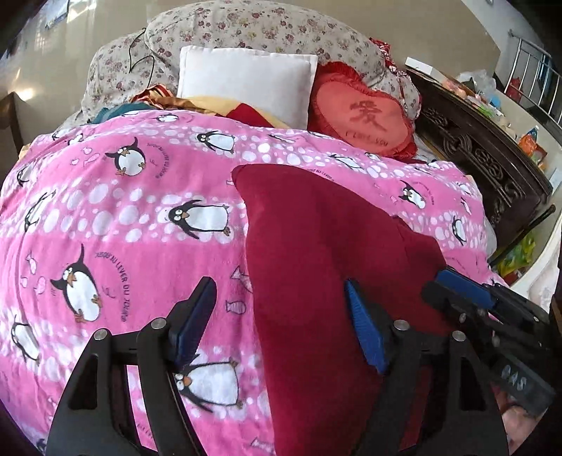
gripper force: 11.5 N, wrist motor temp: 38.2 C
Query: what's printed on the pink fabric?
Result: penguins and pale spots
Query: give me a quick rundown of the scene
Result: A black gripper is holding a piece of dark red cloth over a pink printed blanket. Behind it are a plain white pillow, a red heart-shaped cushion and a floral patterned backing. On the right there's a dark carved wooden piece with assorted clutter behind it.
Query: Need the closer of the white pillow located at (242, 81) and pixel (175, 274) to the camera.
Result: Pixel (175, 274) is in front.
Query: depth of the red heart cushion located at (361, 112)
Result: Approximately 56.6cm.
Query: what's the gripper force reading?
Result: The gripper force is 11.5 N.
